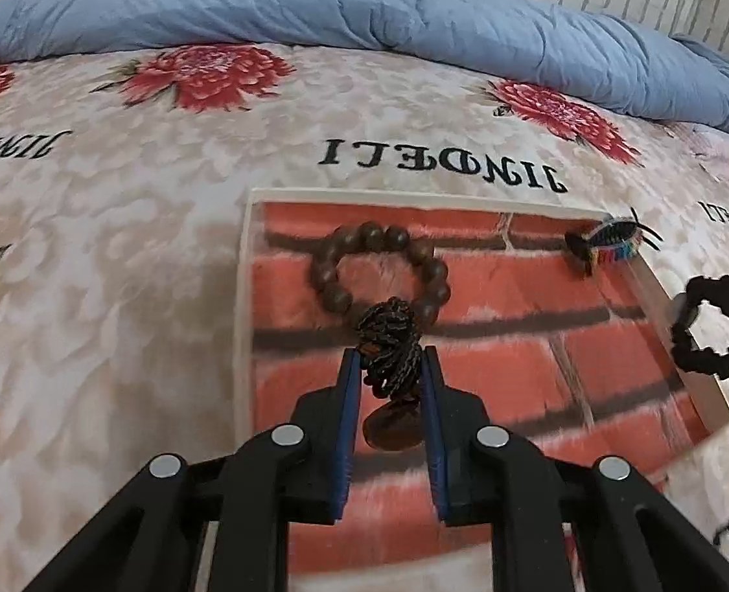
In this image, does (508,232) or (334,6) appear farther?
(334,6)

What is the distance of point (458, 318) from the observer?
0.264 meters

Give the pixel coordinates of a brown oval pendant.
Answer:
[389,427]

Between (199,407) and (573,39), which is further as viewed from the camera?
(573,39)

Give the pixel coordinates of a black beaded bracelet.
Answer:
(710,330)

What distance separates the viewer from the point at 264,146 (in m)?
0.365

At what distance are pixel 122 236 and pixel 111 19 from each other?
55.2cm

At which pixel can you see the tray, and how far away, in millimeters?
(245,330), 206 millimeters

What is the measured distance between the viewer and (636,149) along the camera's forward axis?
54.7cm

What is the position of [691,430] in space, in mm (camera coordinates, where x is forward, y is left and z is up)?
(223, -253, -114)

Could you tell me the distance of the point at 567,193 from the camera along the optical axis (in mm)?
404

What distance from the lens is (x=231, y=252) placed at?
0.270 metres

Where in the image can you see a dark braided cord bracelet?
[387, 346]

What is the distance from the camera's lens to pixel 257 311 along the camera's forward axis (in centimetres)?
24.0

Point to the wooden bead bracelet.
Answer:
[380, 271]

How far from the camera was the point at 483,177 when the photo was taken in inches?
15.26

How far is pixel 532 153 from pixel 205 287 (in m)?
0.408

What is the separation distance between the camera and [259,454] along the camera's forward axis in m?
0.072

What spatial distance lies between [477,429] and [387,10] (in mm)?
692

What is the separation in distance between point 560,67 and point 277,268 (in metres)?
0.694

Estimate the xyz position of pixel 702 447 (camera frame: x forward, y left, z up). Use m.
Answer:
(0.216, -0.264, -0.130)

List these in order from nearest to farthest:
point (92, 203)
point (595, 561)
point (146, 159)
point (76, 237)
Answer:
point (595, 561), point (76, 237), point (92, 203), point (146, 159)
